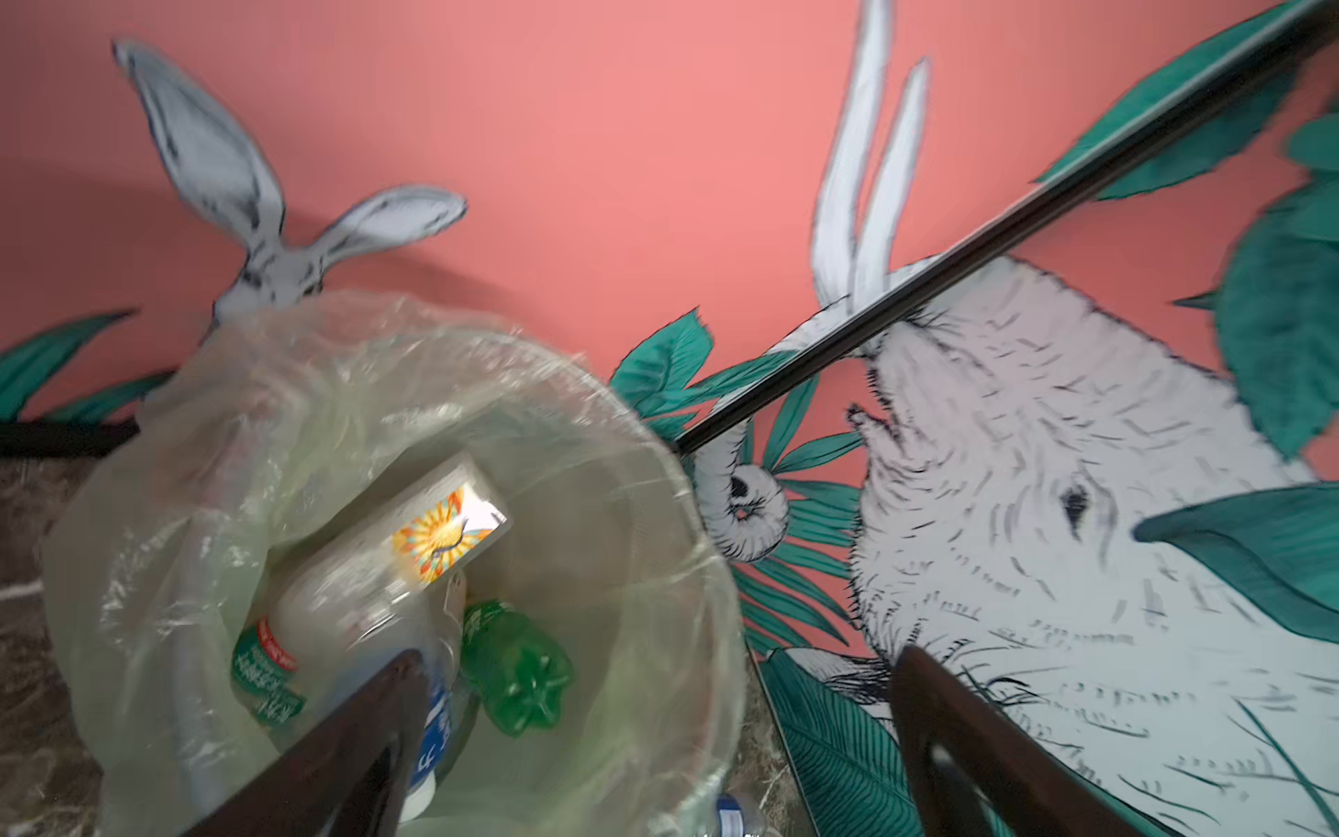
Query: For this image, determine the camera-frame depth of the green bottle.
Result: around 325 millimetres
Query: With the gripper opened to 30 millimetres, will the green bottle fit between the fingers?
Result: no
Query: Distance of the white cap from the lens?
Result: around 297 millimetres
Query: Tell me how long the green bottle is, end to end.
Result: around 103 millimetres
